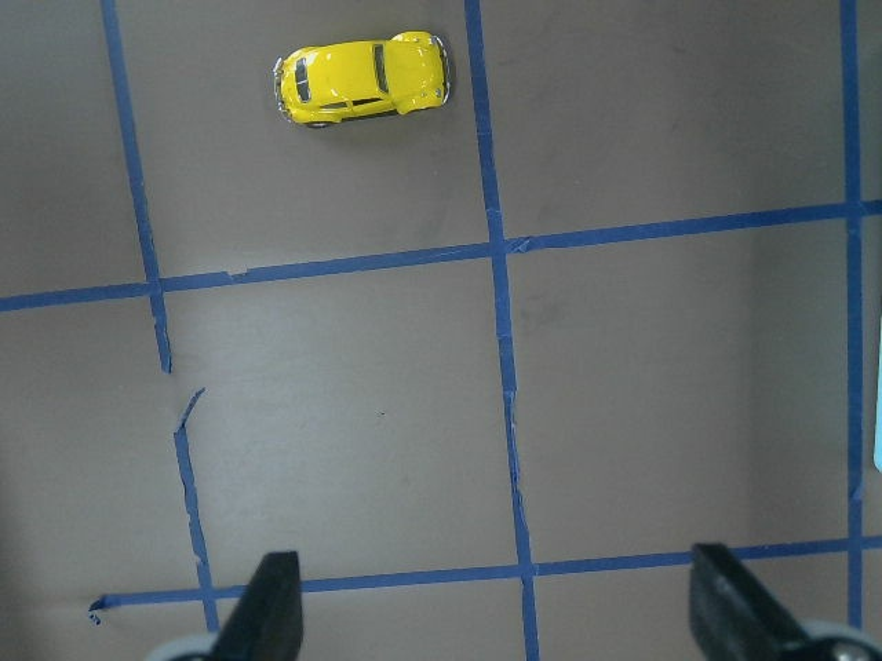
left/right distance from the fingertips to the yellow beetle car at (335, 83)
7.9 cm left
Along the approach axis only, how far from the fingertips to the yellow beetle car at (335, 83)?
25.7 cm
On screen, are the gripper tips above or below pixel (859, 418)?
below
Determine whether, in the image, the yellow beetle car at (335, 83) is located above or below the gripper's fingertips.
above
